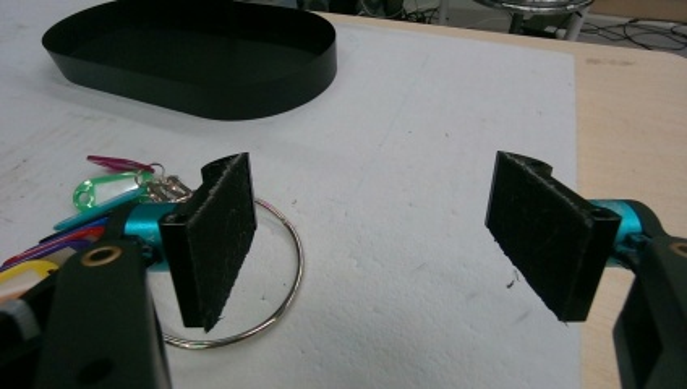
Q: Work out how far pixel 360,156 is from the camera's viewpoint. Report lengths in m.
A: 0.236 m
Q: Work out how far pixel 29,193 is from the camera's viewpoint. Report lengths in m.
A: 0.225 m
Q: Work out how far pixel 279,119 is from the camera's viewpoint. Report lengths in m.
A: 0.270 m
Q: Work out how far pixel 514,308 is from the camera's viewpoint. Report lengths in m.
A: 0.158 m
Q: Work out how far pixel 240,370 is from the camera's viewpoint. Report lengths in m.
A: 0.145 m
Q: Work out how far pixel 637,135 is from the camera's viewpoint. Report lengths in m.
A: 0.245 m
